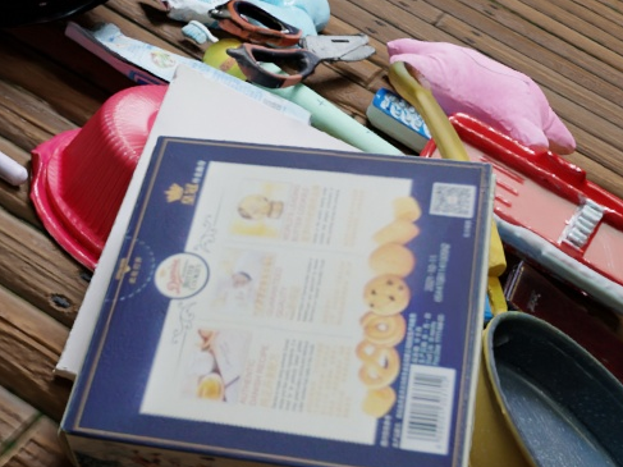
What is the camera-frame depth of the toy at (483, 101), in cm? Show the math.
Opposite edges: (389, 59), (572, 136)
Actual size parallel to the image plane ~ 17.9 cm
Size in the image = sqrt((572 - 389)**2 + (136 - 59)**2) = 199 px
Focal length ~ 1170 px
Depth = focal length * actual size / size in the image = 1170 * 17.9 / 199 = 105.2 cm
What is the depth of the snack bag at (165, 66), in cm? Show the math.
Opposite edges: (68, 24), (307, 123)
Actual size parallel to the image plane ~ 19.5 cm
Size in the image = sqrt((307 - 68)**2 + (123 - 24)**2) = 259 px
Depth = focal length * actual size / size in the image = 1170 * 19.5 / 259 = 88.1 cm
